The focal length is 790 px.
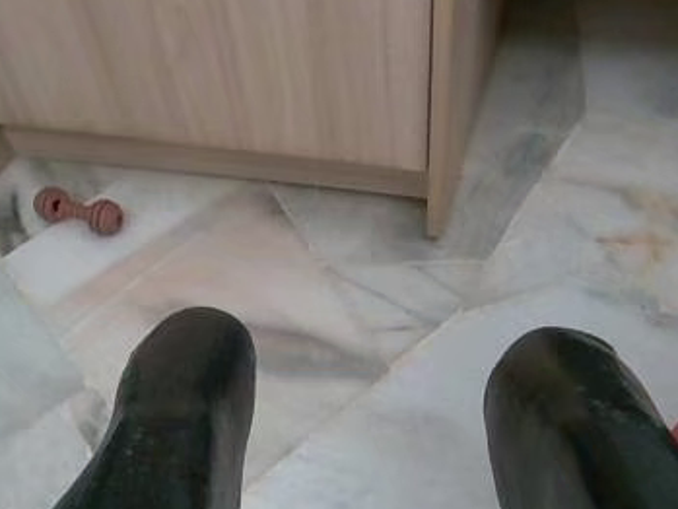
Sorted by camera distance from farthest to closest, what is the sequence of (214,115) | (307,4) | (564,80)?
(564,80) → (214,115) → (307,4)

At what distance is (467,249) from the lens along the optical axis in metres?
0.858

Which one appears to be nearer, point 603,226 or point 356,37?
point 356,37

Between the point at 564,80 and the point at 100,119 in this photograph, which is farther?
the point at 564,80

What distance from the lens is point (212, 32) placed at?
753 millimetres

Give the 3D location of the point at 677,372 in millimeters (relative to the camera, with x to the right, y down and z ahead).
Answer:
(316, 111, 733)

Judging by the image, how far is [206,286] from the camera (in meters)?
0.836

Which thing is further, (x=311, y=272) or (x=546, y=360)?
(x=311, y=272)

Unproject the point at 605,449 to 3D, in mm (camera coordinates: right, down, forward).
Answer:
(25, 19, 73)

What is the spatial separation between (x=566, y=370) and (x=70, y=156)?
0.978m

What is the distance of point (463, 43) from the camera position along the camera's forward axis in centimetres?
77.9

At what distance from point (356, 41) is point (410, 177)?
17.1 cm

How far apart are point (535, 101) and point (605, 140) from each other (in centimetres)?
11.1

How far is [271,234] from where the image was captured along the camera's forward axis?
88.8 cm

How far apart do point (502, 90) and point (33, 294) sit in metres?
0.639

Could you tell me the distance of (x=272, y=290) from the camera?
2.720 ft

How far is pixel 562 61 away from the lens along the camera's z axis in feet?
3.587

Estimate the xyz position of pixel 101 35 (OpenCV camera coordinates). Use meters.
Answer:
(-0.235, -0.215, 0.790)

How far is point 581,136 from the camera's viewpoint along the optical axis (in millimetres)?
980

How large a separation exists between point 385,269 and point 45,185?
0.446 m

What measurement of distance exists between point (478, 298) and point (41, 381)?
17.71 inches

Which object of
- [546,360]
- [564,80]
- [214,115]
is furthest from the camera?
[564,80]

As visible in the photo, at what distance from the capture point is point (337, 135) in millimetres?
803
